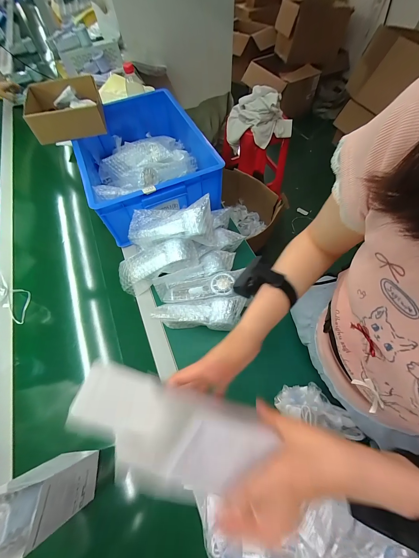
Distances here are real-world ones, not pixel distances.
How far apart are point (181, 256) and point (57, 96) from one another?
658 mm

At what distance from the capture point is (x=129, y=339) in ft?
2.593

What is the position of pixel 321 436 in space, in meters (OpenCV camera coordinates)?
(0.109, 0.153, 0.218)

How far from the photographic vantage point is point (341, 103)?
80.66 inches

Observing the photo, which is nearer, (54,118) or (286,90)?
(54,118)

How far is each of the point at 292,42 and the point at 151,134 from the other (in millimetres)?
1665

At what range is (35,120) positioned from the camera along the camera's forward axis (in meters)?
0.567

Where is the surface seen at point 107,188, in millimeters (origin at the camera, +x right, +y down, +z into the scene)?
(-256, -227, 563)

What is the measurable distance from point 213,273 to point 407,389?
0.390 m

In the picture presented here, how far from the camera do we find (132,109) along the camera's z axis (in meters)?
0.763

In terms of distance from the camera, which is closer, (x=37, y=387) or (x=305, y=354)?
(x=305, y=354)

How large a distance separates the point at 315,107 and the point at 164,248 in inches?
90.41

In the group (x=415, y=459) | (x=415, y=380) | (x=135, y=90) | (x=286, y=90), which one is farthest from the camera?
(x=286, y=90)

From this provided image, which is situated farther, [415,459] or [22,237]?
[22,237]

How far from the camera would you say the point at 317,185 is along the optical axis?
5.438 feet

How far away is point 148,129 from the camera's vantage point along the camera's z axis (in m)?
0.820

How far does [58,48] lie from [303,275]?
1.415m

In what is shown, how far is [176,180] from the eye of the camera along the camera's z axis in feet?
1.768

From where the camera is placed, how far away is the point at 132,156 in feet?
2.209

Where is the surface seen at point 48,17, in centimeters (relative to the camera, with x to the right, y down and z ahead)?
(-73.5, -119.2, 102.1)

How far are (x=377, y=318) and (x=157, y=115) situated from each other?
90.5 cm

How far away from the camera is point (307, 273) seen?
0.345 meters

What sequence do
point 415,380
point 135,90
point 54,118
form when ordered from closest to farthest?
1. point 415,380
2. point 54,118
3. point 135,90
